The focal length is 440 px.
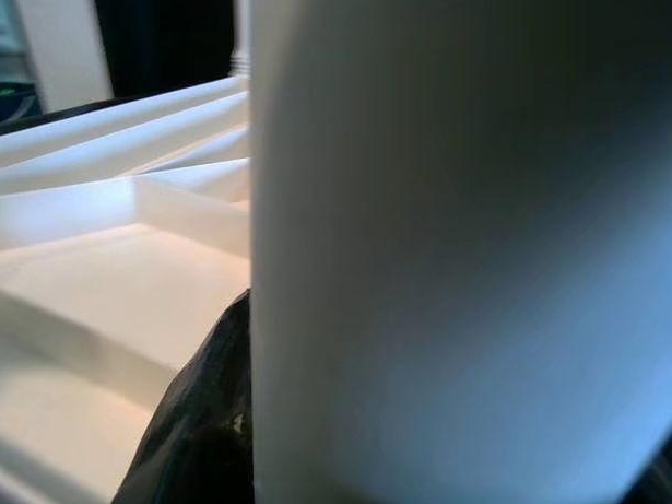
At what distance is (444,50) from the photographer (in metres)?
0.044

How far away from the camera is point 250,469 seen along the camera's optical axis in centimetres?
6.4

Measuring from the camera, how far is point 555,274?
5.1cm

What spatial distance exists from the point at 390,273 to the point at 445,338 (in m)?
0.011

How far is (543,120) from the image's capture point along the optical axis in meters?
0.045

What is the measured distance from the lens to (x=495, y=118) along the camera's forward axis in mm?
45

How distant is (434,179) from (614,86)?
0.77 inches

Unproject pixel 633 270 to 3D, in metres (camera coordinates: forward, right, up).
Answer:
(0.051, 0.035, -0.002)

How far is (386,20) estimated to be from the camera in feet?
0.146

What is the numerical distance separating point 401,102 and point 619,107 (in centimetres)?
2.2

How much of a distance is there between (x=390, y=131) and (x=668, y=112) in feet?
0.091

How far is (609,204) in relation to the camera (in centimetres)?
4.8

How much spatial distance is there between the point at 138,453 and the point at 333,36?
0.061 meters

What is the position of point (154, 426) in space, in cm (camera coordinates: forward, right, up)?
(6.3, -2.6, -2.5)

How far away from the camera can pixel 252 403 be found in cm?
6.6

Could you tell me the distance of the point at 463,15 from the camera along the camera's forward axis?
42 millimetres

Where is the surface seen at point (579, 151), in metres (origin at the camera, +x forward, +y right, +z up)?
(0.046, 0.026, 0.011)
